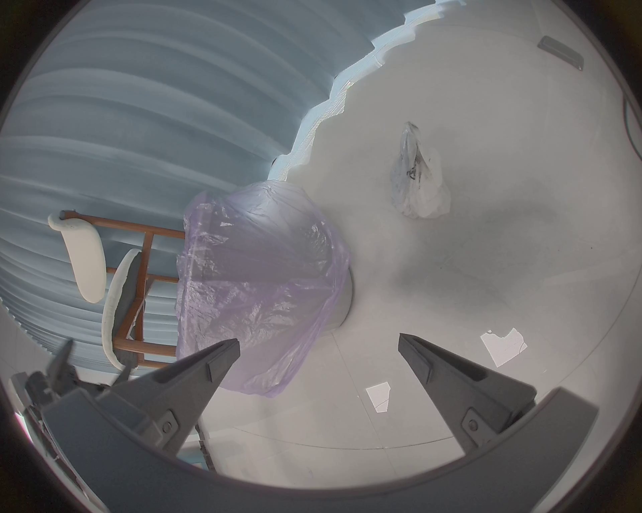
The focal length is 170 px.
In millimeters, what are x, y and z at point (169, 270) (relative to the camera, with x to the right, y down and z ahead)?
(-741, 72, 683)

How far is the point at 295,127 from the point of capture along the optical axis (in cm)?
50.0

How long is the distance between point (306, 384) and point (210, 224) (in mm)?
372

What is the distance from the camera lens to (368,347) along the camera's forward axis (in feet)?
0.81

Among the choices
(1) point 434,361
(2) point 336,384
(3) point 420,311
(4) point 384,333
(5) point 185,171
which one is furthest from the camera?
(5) point 185,171

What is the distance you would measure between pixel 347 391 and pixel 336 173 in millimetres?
449

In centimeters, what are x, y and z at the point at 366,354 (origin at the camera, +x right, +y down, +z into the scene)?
(7.2, 15.6, 24.7)

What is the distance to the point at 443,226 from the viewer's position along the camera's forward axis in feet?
0.66

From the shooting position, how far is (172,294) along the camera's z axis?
79.0 centimetres

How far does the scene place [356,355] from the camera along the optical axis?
258mm

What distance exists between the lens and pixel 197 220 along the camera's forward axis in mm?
122

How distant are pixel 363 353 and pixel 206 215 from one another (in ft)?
0.91

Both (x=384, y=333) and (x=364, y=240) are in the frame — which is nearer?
(x=384, y=333)

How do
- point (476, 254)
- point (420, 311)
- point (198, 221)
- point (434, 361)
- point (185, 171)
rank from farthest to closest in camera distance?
point (185, 171) → point (420, 311) → point (476, 254) → point (198, 221) → point (434, 361)

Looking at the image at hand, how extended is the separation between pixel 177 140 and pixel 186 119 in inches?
2.87

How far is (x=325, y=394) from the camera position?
0.28 meters

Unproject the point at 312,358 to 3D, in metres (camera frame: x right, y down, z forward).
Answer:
(-0.017, 0.215, 0.330)

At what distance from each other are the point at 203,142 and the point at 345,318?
0.64 m

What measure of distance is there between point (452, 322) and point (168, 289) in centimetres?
115.6

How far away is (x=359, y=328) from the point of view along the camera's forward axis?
10.52 inches

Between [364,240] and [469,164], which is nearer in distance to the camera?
[469,164]

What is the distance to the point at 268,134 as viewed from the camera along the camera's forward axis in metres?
0.44

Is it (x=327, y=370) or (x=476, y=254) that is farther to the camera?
(x=327, y=370)
